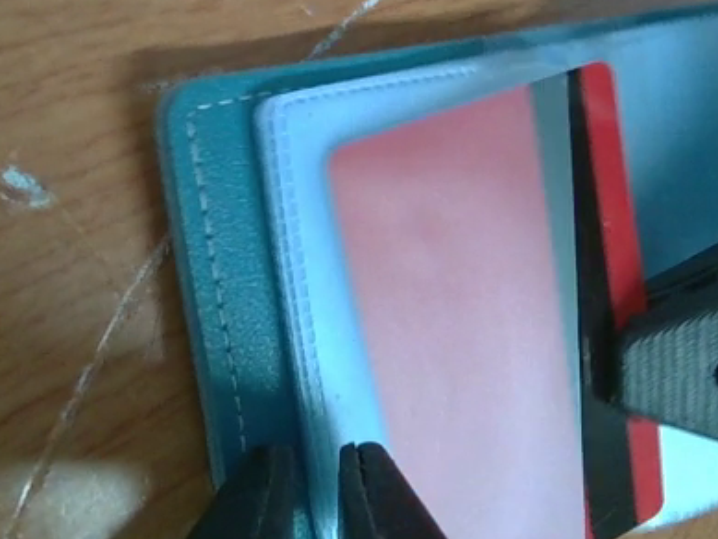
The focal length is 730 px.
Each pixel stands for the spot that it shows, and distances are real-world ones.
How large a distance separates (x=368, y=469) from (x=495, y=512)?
4.1 centimetres

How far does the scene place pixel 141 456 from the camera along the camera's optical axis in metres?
0.089

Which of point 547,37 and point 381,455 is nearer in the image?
point 381,455

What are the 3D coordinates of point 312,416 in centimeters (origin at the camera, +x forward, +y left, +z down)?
(9.6, 0.6, 1.9)

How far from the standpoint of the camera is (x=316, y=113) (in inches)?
3.57

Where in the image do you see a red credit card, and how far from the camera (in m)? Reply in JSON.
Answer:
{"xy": [608, 205], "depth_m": 0.121}

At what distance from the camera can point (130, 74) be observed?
83mm

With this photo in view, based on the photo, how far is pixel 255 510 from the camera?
0.075 metres

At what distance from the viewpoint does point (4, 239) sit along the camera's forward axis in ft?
0.247

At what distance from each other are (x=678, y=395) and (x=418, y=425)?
0.048m

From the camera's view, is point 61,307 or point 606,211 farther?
point 606,211

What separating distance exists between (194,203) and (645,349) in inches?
3.09

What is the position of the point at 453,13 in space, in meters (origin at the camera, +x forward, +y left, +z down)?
(0.118, -0.015, -0.042)

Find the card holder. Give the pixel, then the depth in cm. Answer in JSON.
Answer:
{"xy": [213, 261], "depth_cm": 8.8}

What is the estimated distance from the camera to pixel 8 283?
0.250 feet

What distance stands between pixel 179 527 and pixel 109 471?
0.013 metres

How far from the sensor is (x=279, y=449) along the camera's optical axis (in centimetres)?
9.2

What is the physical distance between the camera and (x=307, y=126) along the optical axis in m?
0.090
